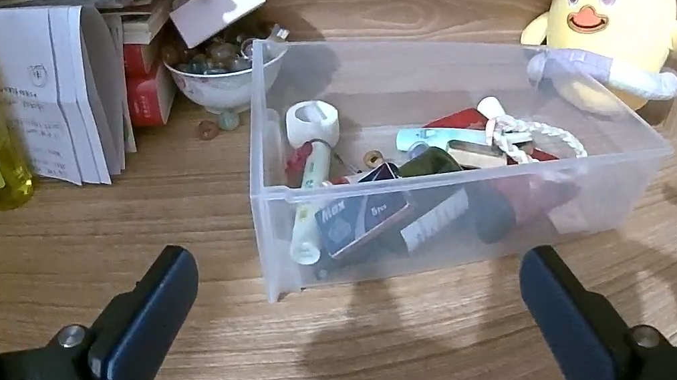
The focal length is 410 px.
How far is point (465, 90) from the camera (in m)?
0.340
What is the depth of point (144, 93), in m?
0.282
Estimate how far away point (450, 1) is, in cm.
41.6
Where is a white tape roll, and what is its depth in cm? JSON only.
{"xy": [309, 121], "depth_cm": 30.9}
